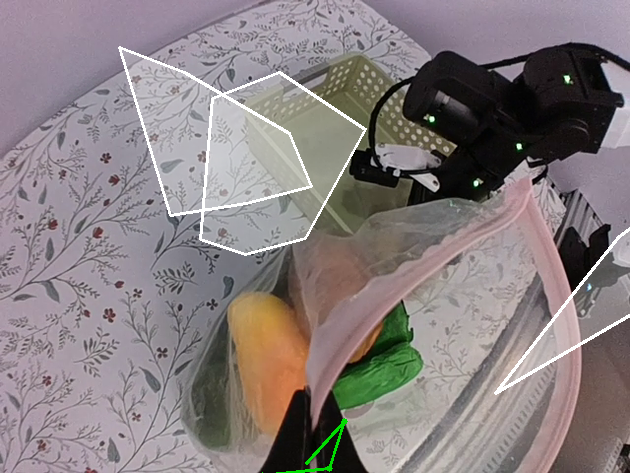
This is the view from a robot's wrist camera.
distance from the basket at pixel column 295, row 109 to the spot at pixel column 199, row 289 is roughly 272 millimeters
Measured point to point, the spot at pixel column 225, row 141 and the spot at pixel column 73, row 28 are 289 millimeters apart.
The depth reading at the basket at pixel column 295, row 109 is 448 millimeters.
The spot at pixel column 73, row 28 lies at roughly 327 millimeters from the camera.
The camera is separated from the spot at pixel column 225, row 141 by 438 millimeters.
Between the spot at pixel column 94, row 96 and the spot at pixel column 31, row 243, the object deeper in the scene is the spot at pixel column 94, row 96.
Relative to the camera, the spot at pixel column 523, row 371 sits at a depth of 421 millimeters.
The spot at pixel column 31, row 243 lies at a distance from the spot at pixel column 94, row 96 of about 243 millimeters.
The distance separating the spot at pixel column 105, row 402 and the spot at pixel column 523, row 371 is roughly 584 millimeters.
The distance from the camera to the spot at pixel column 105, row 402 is 307 millimeters.
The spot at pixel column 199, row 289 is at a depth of 374 millimeters.
